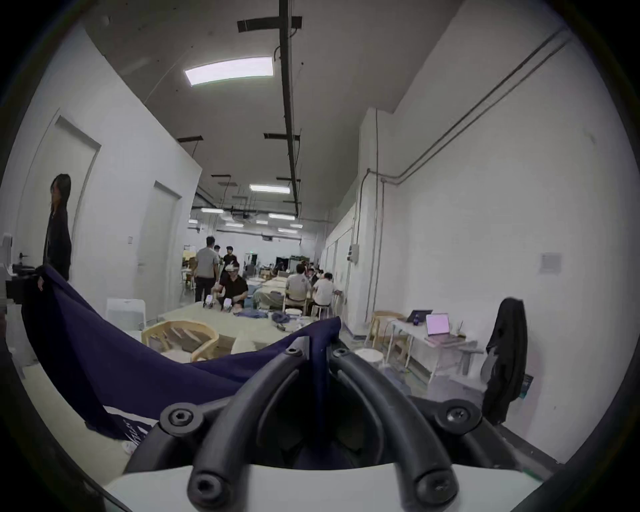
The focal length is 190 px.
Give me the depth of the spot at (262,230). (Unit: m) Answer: 6.014 metres
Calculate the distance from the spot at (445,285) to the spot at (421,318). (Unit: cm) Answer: 45.3 centimetres
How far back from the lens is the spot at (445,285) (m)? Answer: 1.789 metres
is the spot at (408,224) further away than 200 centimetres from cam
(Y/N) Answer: Y
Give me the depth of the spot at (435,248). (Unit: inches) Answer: 79.5 inches
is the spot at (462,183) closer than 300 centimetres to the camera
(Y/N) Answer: Y
